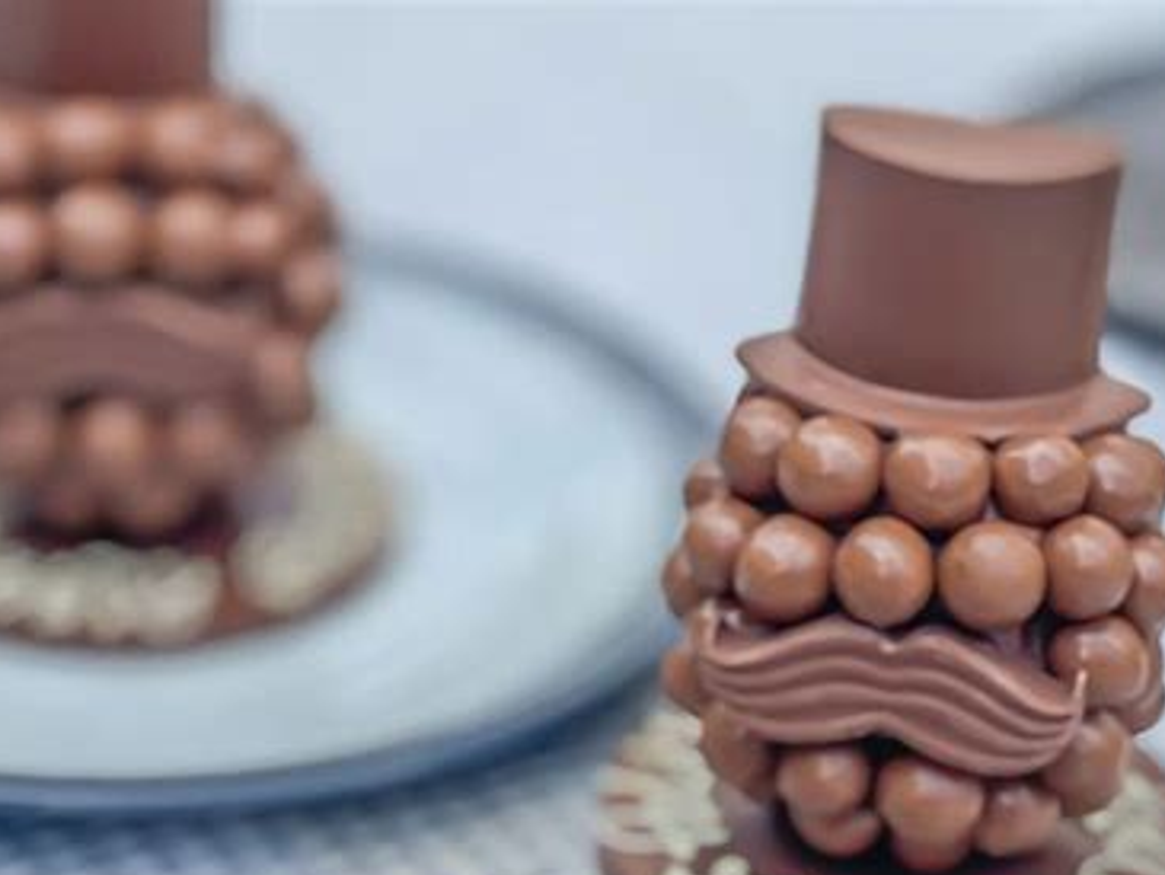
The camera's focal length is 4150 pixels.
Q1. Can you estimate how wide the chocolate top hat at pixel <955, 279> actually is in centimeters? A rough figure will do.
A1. 6

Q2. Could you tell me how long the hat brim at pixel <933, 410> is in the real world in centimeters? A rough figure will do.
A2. 7

